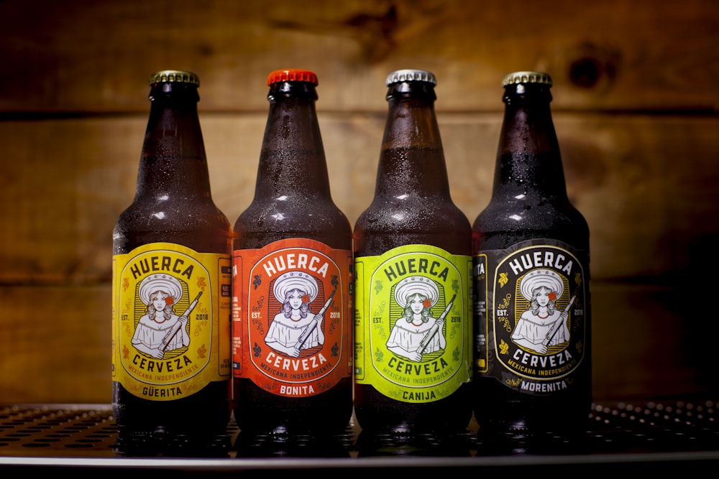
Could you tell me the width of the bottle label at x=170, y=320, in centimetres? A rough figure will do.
7
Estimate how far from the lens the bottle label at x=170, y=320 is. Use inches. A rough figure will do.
25
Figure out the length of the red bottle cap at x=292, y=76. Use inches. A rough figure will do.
1
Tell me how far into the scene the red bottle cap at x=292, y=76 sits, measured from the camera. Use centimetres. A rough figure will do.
65
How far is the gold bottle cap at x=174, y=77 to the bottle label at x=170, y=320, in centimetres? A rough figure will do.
14
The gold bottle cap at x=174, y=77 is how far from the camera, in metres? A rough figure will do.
0.65
